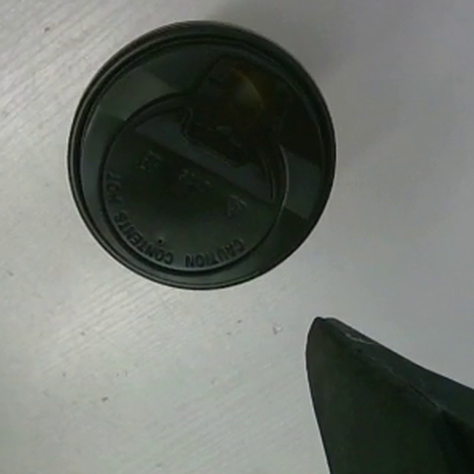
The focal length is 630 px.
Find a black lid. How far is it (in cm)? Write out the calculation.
Location: (203, 146)
Edge pixels: (202, 22), (202, 287)
Size in the image = 287 − 22 = 265 px
True size ≈ 8.5 cm
Distance = focal length × true size ÷ size in the image = 630 × 8.5 ÷ 265 = 20.2 cm
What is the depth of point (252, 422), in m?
0.346
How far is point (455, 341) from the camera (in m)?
0.321
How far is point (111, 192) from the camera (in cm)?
20.4
